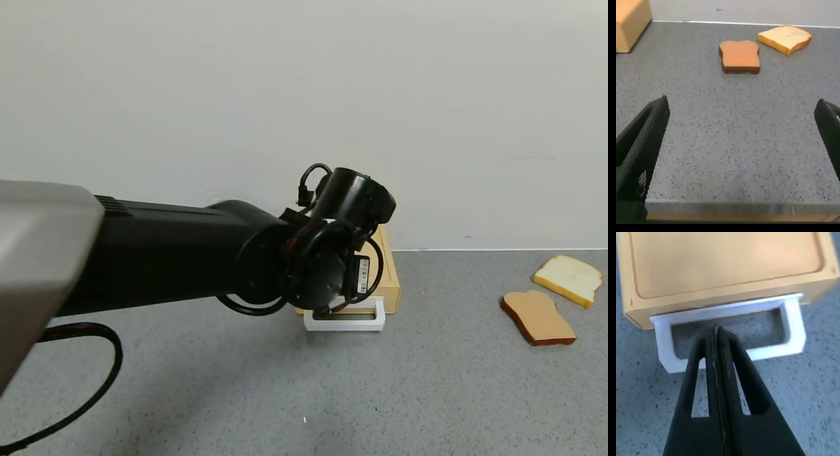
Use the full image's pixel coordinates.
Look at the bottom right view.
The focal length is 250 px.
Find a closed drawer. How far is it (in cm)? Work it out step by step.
Location: (722, 252)
Opposite edges: (621, 291), (825, 291)
Size in the image = 825 - 621 = 204 px
Real size: about 19.2 cm
Distance from the camera = focal length * real size / size in the image = 250 * 19.2 / 204 = 23.5 cm
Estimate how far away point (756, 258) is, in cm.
22.6
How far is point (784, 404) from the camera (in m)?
0.275
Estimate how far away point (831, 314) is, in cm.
28.9
